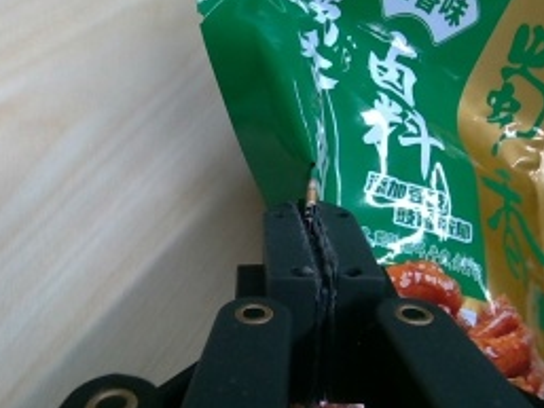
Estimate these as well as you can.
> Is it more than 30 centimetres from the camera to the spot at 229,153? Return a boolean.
False
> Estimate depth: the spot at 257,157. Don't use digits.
Thirteen centimetres
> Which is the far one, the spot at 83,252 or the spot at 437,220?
The spot at 437,220
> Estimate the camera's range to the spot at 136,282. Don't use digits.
Thirteen centimetres
